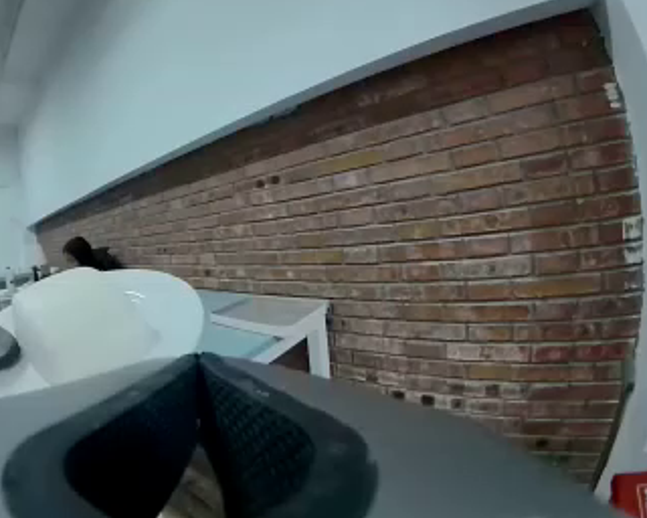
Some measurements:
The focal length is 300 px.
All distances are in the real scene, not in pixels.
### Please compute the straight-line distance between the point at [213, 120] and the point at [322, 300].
about 79.2 cm

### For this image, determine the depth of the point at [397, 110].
about 89.6 cm

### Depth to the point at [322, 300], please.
about 114.3 cm

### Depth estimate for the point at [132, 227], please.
about 168.9 cm

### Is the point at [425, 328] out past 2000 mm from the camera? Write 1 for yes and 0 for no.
0

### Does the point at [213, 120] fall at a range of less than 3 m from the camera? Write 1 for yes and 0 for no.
1

